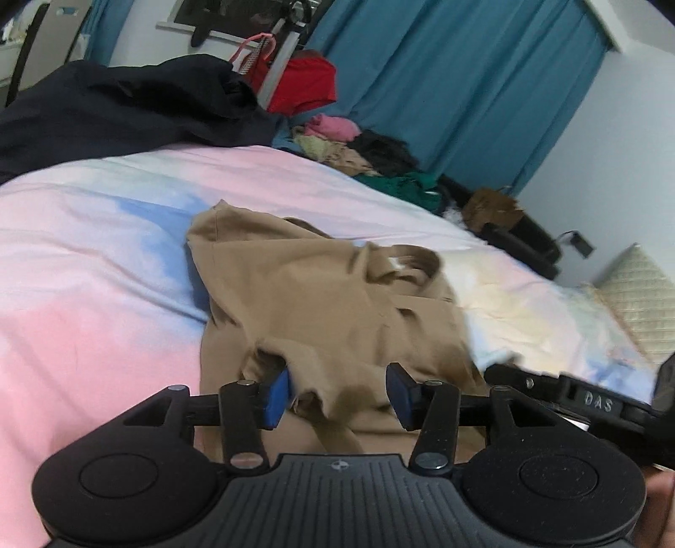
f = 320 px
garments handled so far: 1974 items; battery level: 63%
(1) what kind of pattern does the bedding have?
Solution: a blurry pastel tie-dye look
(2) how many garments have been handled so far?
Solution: 1974 garments have been handled so far.
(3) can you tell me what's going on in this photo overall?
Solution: a black gripper is reaching over a bed with a crumpled tan garment in front of it. the bed has soft, multicoloured bedding, with a dark cloth on the left and a pile of clothes towards the back. behind it there's a blue curtain and a pale wall.
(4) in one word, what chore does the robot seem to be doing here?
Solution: laundry
(5) quick check: point (587,328) or the bed near (84,261) closer to cam? Reply in plain English.
Solution: Of the two, point (587,328) and the bed near (84,261), the one nearest the camera is the bed near (84,261).
